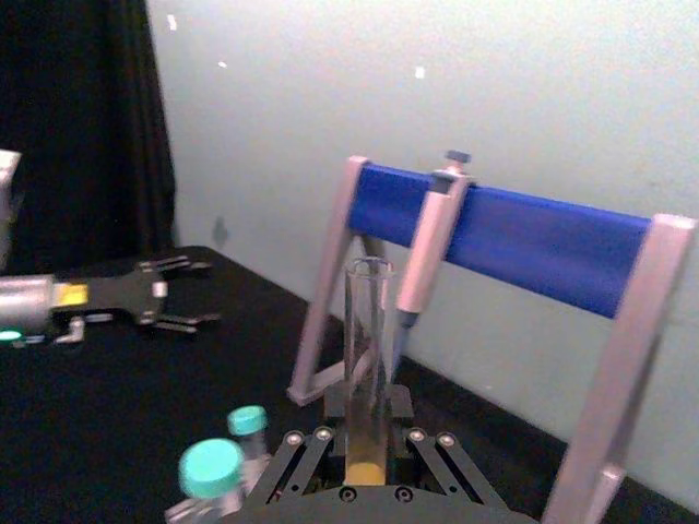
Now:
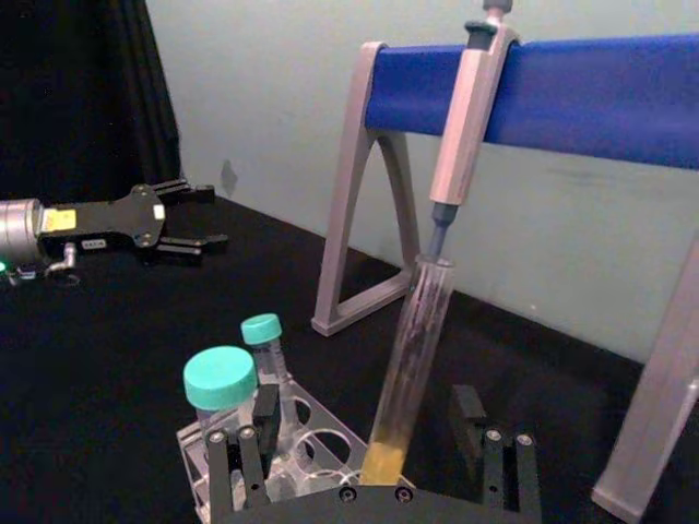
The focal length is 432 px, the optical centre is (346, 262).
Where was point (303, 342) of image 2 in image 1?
[281, 408]
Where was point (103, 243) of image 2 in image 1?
[107, 317]
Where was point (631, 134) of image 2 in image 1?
[555, 278]
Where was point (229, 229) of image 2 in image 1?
[218, 286]
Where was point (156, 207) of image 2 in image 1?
[158, 285]
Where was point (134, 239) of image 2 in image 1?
[137, 316]
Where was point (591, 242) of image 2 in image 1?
[537, 338]
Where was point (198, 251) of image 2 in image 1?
[193, 329]
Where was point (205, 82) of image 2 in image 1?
[206, 145]
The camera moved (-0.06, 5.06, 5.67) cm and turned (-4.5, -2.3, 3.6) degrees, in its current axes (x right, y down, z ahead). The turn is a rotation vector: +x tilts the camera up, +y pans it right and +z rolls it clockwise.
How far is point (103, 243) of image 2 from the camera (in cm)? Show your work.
In image 1: (107, 317)
Lens distortion: small
With the camera's turn undone = (107, 317) rotated by (4.5, 2.3, -3.6) degrees = (134, 296)
Shift in y = 296 − 243 = 53 px
Pixels from centre = 296 − 262 = 34 px
Depth = (focal length × move down − pixels from centre × move ahead) ÷ shift = (432 × 5.06 − 34 × 5.67) ÷ 53 = (2185.92 − 192.78) ÷ 53 = 1993.14 ÷ 53 = 37.6 cm
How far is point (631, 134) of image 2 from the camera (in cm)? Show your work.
In image 1: (555, 278)
Lens distortion: small
With the camera's turn undone = (555, 278) rotated by (4.5, 2.3, -3.6) degrees = (577, 230)
Shift in y = 230 − 134 = 96 px
Pixels from centre = 230 − 262 = -32 px
Depth = (focal length × move down − pixels from centre × move ahead) ÷ shift = (432 × 5.06 − (-32) × 5.67) ÷ 96 = (2185.92 − (-181.44)) ÷ 96 = 2367.36 ÷ 96 = 24.7 cm
